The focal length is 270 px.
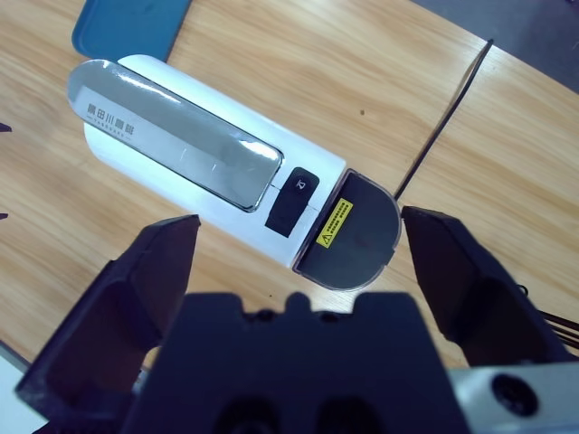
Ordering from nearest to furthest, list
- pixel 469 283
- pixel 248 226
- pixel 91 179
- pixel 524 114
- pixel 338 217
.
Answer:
pixel 469 283, pixel 248 226, pixel 338 217, pixel 524 114, pixel 91 179

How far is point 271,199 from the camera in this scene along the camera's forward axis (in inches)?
7.35

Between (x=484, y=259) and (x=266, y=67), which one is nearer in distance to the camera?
(x=484, y=259)

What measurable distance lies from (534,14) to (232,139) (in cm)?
161.9

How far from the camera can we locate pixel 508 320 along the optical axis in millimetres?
67

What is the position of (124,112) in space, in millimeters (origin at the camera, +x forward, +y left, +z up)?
(192, 124, 85)

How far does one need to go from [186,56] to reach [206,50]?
33mm

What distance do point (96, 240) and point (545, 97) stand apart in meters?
0.720

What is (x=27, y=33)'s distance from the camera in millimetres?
435

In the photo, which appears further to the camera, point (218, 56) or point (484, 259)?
point (218, 56)

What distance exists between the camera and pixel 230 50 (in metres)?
0.417

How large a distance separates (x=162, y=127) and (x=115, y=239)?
12.29 inches

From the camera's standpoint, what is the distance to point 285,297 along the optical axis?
1.336 feet

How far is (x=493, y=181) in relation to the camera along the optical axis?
0.391 metres

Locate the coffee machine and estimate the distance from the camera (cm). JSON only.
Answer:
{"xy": [180, 154], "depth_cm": 19.2}

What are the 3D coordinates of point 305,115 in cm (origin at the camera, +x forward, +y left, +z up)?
(40.9, -1.3, 17.5)

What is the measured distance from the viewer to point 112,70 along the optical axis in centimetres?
19.5

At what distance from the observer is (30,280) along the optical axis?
430 mm
